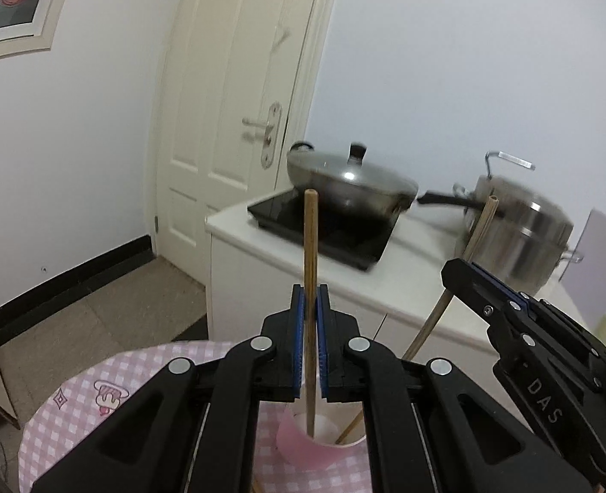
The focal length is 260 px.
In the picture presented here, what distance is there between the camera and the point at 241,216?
57.2cm

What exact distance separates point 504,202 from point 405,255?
251 millimetres

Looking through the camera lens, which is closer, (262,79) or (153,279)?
(262,79)

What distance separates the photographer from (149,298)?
48.57 inches

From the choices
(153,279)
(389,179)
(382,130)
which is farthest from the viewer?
(153,279)

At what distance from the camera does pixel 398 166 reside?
0.756 metres

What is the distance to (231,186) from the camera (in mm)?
1089

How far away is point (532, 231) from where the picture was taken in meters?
0.354

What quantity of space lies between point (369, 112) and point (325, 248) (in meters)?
0.517

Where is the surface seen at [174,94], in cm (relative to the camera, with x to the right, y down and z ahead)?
(-65.2, -74.2, 105.4)

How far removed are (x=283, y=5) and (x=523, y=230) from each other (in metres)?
1.045

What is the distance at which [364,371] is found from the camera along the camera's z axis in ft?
0.234

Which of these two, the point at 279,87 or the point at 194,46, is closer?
the point at 279,87

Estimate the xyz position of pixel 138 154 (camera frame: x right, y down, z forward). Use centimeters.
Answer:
(-94.5, -50.2, 123.8)

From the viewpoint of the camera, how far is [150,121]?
1.185 metres

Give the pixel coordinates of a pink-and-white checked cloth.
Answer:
(72, 395)

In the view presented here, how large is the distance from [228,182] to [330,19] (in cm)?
77.7

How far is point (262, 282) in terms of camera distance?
50.5 centimetres
